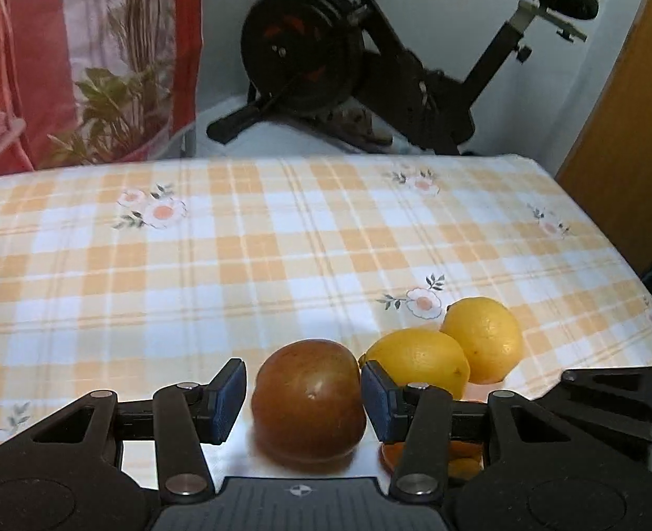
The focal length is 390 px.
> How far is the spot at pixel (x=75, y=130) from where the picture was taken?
577 mm
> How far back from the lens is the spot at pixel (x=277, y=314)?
270 mm
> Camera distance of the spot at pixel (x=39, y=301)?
230 mm
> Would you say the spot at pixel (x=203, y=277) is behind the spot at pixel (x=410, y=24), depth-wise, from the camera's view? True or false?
False
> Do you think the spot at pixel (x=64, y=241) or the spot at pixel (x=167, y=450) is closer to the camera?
The spot at pixel (x=167, y=450)
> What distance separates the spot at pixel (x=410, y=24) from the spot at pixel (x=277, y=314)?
1305 mm
